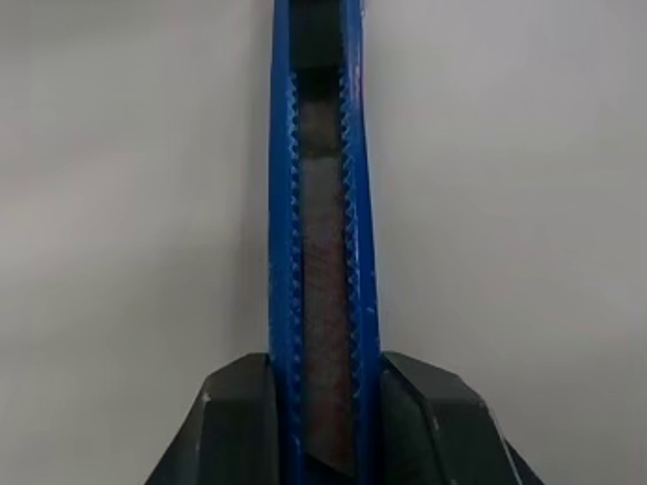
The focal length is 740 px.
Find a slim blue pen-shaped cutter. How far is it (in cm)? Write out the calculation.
Pixel: (321, 228)
Endpoints: (271, 270), (373, 265)
Size in the image = √((373 − 271)² + (270 − 265)²) = 102 px
Actual size ≈ 1.3 cm
Depth = focal length × actual size / size in the image = 740 × 1.3 / 102 = 9.4 cm
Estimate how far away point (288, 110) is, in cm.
10.6
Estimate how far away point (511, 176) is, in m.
0.119
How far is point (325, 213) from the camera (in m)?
0.101
